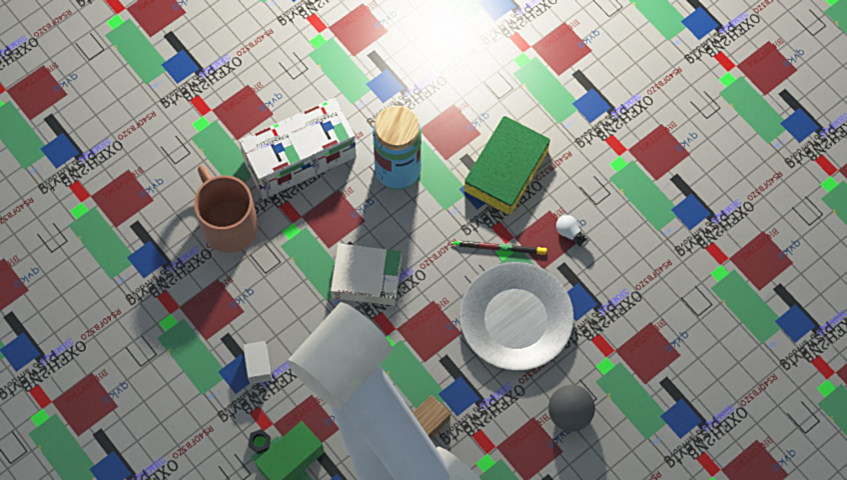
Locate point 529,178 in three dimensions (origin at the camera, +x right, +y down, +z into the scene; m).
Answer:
(0.141, -0.082, 2.150)

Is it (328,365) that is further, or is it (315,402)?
(315,402)

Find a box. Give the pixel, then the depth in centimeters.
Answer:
[299, 148], 210.8 centimeters

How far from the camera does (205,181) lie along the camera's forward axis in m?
2.089

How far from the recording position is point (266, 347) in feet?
6.745

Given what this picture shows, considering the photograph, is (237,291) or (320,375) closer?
(320,375)

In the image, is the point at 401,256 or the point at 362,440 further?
the point at 401,256

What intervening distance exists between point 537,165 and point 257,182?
14.72 inches

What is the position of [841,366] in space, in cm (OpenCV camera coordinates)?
(53.8, 16.3, 208.1)

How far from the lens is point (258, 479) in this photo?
6.643 ft

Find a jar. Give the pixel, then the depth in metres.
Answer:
[397, 147], 2.034 metres

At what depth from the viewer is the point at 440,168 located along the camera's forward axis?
7.136 ft

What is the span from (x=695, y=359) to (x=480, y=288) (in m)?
0.291

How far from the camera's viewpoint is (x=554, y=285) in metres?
2.100

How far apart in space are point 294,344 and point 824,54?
836 millimetres

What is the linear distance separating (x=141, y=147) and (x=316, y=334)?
2.648 feet

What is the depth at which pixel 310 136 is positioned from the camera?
83.24 inches

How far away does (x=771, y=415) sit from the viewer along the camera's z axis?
81.02 inches

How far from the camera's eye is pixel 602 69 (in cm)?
222.9
